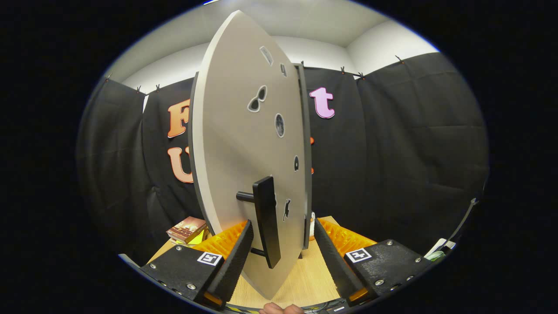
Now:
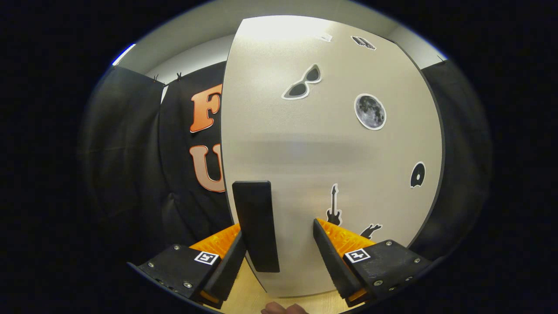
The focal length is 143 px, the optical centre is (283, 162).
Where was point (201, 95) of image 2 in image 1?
[175, 107]
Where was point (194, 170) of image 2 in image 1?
[171, 167]
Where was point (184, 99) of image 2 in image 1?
[162, 109]
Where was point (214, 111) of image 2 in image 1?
[186, 121]
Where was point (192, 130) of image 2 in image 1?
[169, 135]
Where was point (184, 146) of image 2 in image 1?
[163, 148]
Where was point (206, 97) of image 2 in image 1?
[179, 109]
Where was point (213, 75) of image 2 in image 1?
[184, 89]
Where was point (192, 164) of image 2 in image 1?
[170, 162]
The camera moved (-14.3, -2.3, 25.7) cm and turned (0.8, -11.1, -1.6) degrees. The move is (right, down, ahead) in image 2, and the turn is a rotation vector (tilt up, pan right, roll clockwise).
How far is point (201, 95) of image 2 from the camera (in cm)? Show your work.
Match in image 1: (175, 107)
Lens distortion: too large to triangulate
Depth by eye ≈ 71.8 cm
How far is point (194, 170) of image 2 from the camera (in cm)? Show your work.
Match in image 1: (171, 167)
Lens distortion: too large to triangulate
Depth by eye ≈ 77.4 cm
